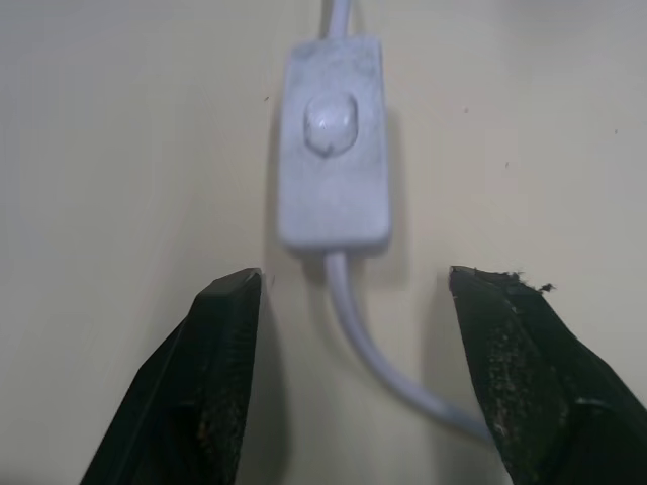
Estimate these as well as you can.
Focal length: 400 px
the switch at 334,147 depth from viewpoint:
92 millimetres
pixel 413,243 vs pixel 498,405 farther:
pixel 413,243
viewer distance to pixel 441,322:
100 millimetres
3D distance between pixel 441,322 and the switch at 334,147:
51 millimetres
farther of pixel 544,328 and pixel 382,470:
pixel 382,470
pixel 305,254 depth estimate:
92 millimetres
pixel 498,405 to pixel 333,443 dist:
40 millimetres
